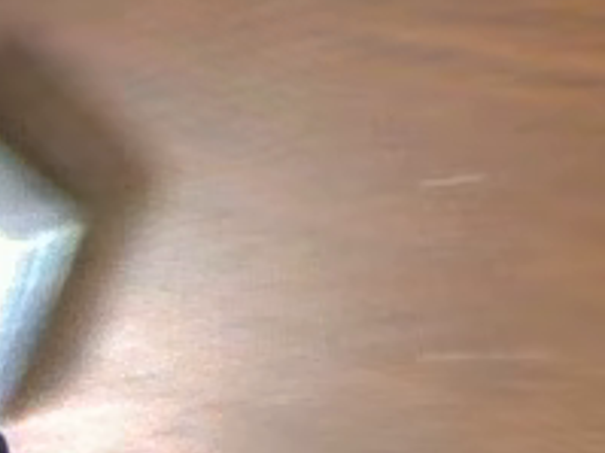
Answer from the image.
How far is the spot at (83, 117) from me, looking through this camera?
235 mm.
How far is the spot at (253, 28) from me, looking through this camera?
202 mm.
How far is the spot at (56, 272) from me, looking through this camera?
252 mm.
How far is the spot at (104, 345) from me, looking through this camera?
249 mm.
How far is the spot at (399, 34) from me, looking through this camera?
183 mm.
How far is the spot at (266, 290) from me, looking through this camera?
217 mm.
